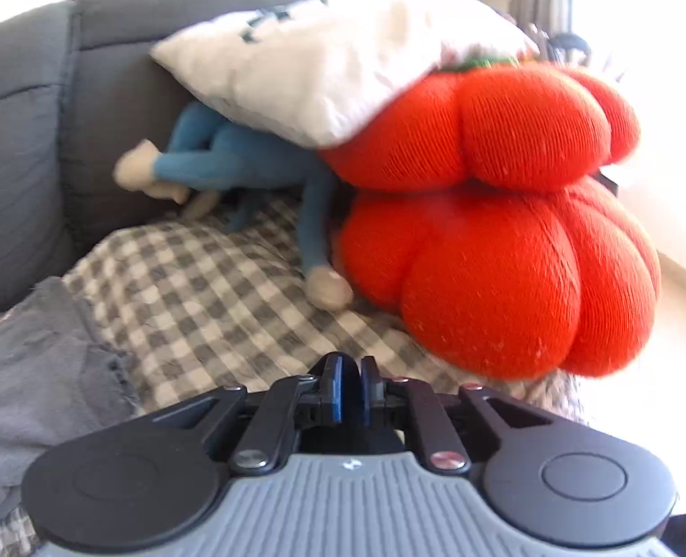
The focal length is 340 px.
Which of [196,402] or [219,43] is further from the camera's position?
[219,43]

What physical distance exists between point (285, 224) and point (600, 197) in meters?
0.367

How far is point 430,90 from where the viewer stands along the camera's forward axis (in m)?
0.220

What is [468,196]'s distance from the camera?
0.251m

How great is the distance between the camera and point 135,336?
246mm

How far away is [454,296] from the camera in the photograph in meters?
0.218

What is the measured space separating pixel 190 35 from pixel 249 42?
143 millimetres

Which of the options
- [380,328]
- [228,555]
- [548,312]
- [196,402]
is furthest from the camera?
[380,328]

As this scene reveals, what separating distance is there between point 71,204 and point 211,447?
450 millimetres

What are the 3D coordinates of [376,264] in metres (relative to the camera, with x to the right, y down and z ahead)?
(0.027, -0.011, 0.270)

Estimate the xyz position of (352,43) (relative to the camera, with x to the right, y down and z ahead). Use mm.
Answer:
(6, -171, 200)

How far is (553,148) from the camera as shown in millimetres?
181

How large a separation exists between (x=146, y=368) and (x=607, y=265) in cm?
36.0

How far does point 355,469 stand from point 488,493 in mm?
24

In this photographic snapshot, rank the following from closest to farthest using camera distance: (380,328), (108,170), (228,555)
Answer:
(228,555) → (380,328) → (108,170)

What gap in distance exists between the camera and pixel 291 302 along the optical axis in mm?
275

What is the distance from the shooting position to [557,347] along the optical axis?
0.614 feet

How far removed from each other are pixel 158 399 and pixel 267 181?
262 mm

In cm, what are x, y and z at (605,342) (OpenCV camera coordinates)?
(18.8, 4.5, 18.3)

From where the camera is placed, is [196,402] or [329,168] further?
[329,168]

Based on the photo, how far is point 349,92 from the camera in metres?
0.191

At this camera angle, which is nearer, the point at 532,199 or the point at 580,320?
the point at 580,320

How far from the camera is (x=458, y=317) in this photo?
21.5 centimetres
